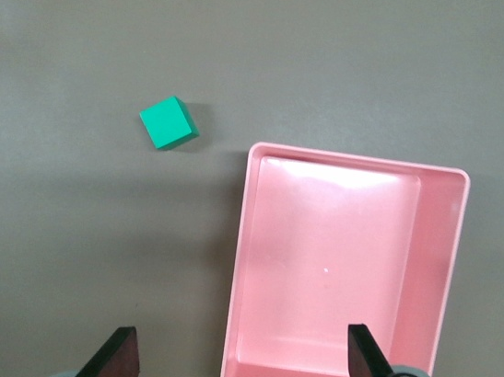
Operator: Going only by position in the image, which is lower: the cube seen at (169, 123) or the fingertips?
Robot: The fingertips.
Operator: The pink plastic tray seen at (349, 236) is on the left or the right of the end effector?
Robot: Right.
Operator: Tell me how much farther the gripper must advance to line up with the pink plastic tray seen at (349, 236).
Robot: 12.7 in.
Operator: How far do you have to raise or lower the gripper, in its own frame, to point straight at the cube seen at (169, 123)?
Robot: Up: 4.8 in.
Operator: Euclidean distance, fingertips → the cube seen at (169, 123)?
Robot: 12.7 in.
